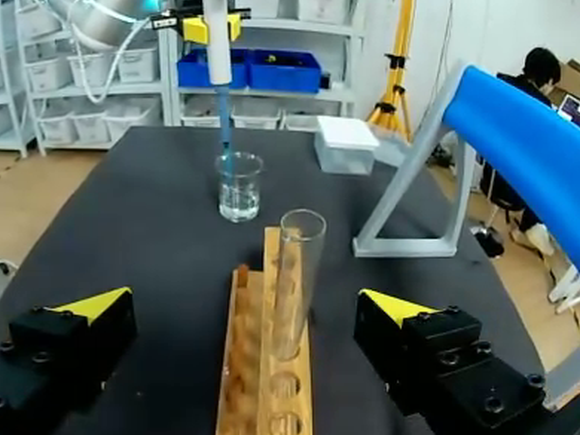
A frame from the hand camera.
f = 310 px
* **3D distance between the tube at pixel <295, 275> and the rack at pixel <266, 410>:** 4.0 inches
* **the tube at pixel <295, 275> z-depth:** 6.1 inches
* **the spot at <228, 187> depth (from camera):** 16.3 inches
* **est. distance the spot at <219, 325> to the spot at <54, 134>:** 90.5 inches
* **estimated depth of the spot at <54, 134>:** 69.5 inches
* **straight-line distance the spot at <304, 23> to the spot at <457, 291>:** 64.7 inches
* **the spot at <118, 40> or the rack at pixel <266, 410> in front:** the rack at pixel <266, 410>
